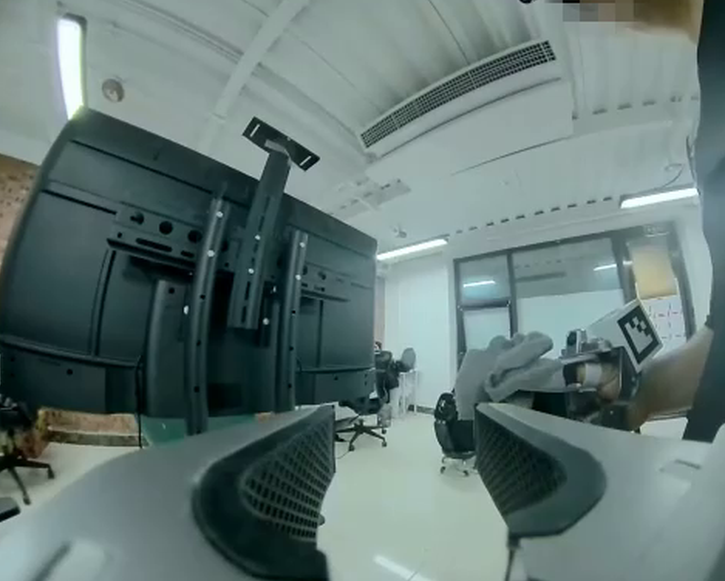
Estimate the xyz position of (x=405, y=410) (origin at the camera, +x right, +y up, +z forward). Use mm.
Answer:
(661, -1978, 3525)

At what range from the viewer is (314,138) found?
191.3 cm

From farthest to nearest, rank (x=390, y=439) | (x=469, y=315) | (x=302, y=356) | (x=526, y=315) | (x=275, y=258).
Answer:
1. (x=469, y=315)
2. (x=526, y=315)
3. (x=390, y=439)
4. (x=302, y=356)
5. (x=275, y=258)

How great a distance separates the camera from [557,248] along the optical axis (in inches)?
110.61

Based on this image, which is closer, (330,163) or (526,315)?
(330,163)

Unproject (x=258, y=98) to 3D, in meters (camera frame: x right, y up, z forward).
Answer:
(-0.850, 1.457, 1.478)

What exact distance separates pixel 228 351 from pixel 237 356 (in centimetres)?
2.7

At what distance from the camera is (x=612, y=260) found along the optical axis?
7.160 feet

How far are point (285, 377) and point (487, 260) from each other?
3891 millimetres

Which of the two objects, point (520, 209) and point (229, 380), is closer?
point (229, 380)

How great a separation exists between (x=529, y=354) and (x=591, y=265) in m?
3.883

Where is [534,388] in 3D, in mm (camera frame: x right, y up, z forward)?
(156, -93, 169)

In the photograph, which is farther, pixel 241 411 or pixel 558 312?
pixel 558 312

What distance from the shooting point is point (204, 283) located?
0.455 m

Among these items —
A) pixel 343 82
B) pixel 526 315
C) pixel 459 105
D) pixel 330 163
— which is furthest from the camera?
pixel 526 315

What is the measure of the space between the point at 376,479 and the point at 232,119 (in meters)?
3.242

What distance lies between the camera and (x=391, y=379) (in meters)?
3.189

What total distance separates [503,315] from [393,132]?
306.4 centimetres

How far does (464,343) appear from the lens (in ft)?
11.684

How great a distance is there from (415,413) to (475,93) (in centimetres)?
417.7

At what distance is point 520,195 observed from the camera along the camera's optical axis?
2.385 meters

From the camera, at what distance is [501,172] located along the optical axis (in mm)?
2060

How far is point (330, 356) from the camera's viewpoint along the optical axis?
31.65 inches
